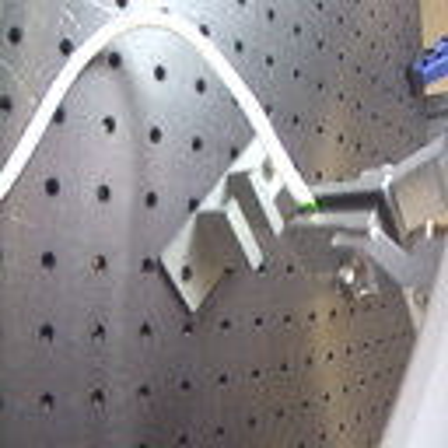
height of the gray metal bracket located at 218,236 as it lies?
about 2.9 cm
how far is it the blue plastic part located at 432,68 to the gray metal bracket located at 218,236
about 28.3 cm
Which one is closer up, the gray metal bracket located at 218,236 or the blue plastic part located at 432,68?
the gray metal bracket
